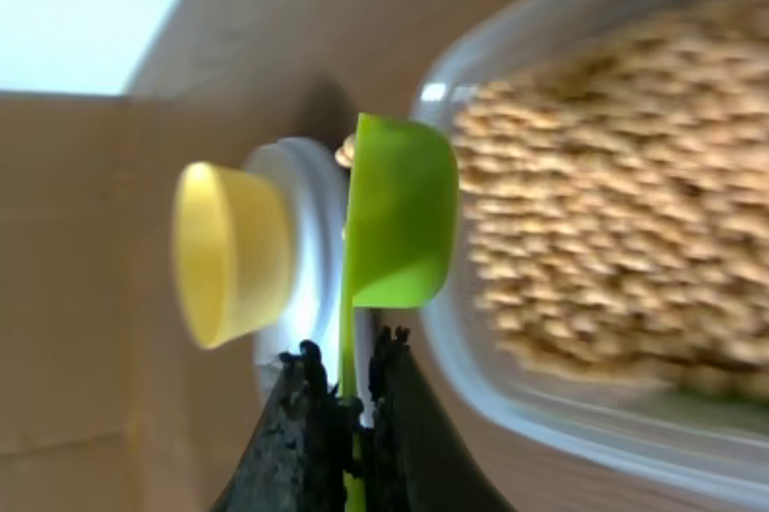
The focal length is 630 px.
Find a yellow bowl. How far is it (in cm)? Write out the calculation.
Location: (233, 229)
Edges: (234, 171), (234, 336)
Span in pixels = 336 - 171 = 165 px
Actual span ~ 9.9 cm
Distance = focal length * actual span / span in pixels = 630 * 9.9 / 165 = 37.8 cm
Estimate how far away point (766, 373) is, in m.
0.14
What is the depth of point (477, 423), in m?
0.30
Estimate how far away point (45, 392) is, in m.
1.06
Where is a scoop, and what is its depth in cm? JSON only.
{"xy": [405, 179], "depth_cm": 11.9}
